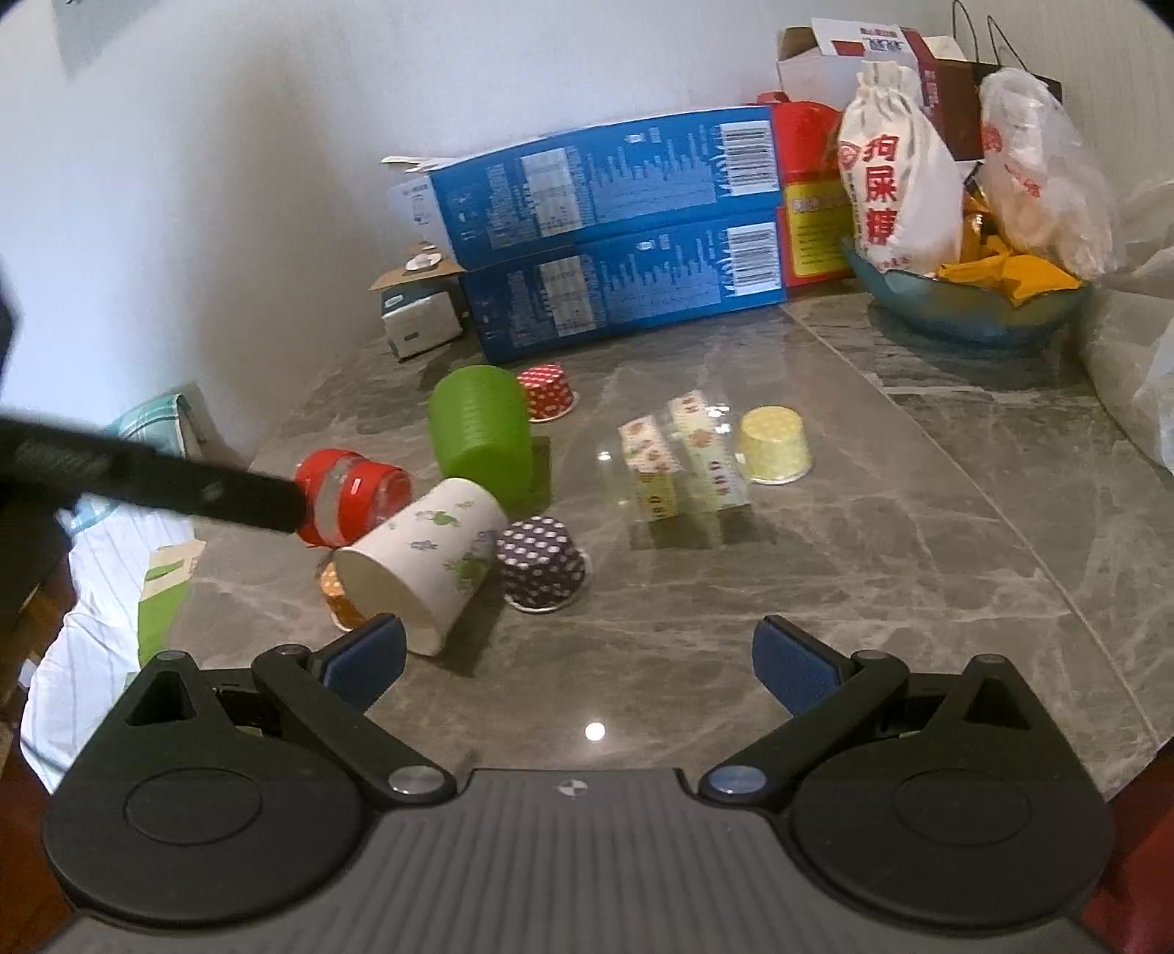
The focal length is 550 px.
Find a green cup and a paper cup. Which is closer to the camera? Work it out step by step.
Green cup: pixel (478, 419), depth ~ 32.7 cm
Paper cup: pixel (417, 568), depth ~ 23.8 cm
Depths: 23.8 < 32.7
Answer: paper cup
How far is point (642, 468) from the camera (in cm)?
27.1
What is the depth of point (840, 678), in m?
0.084
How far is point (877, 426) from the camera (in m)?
0.328
